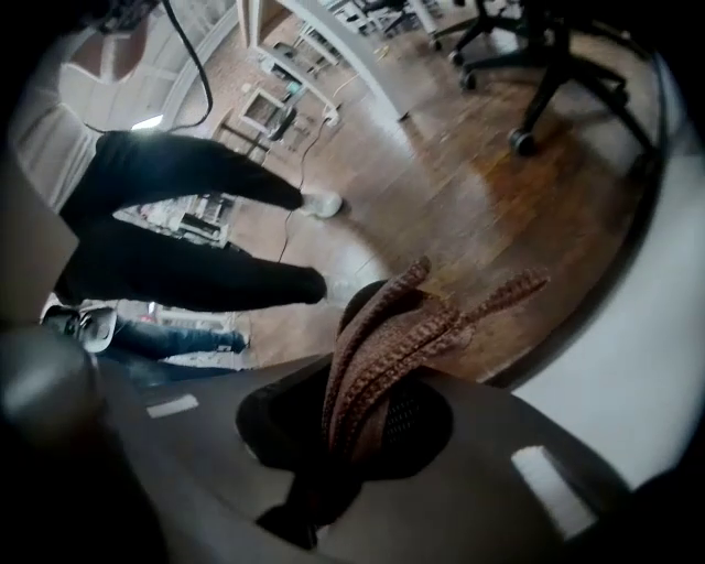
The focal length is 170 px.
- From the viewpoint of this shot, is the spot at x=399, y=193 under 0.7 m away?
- yes
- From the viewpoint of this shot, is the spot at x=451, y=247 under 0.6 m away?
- yes
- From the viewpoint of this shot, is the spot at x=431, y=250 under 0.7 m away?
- yes
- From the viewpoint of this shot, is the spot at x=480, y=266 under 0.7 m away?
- yes
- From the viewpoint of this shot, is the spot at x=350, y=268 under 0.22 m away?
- no
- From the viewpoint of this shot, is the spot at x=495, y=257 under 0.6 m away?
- yes
